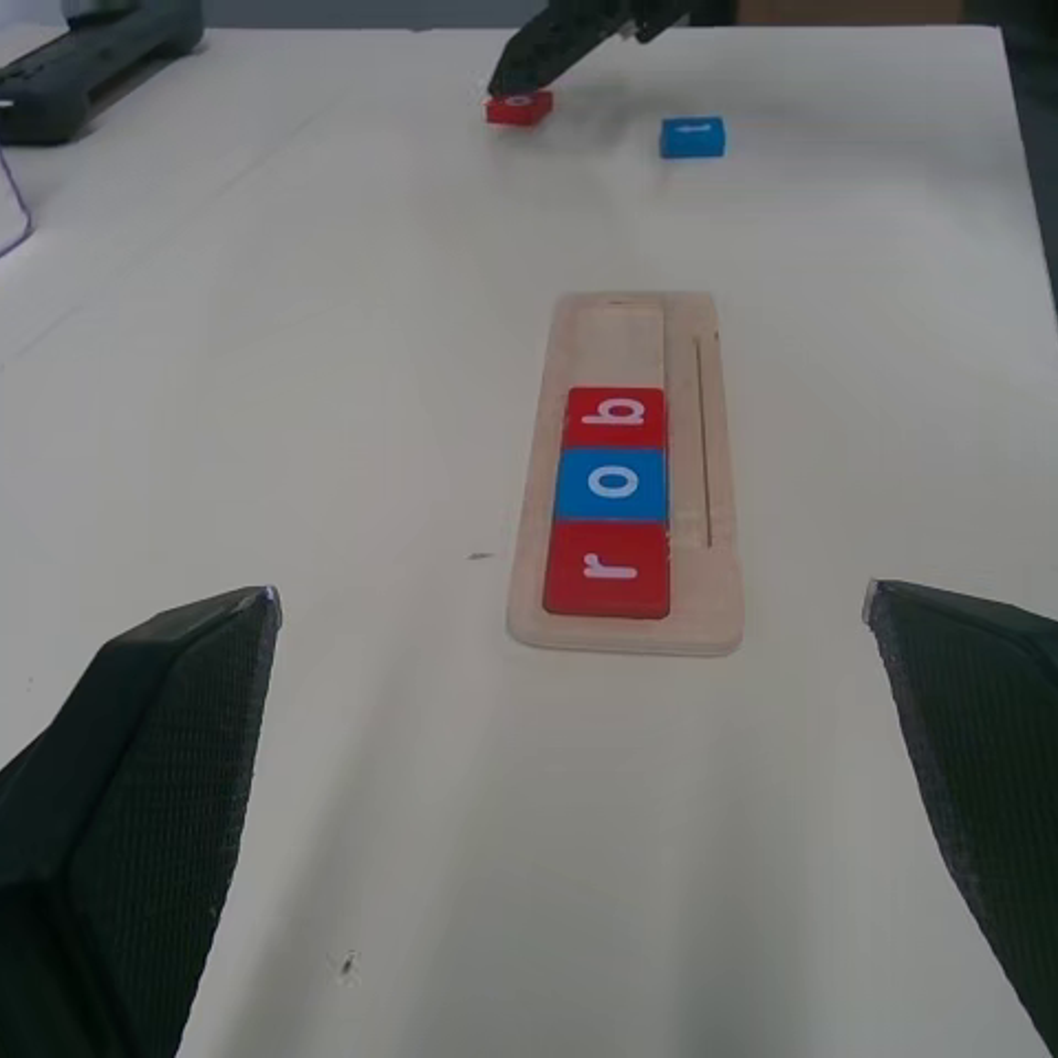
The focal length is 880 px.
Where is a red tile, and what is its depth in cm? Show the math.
Pixel: (521, 104)
Edges: (486, 109), (552, 109)
Apparent size = 552 - 486 = 66 px
Real size ≈ 3.7 cm
Depth = focal length × real size / apparent size = 880 × 3.7 / 66 = 49.3 cm
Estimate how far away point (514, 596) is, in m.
0.238
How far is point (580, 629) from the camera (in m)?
0.229
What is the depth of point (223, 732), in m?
0.084
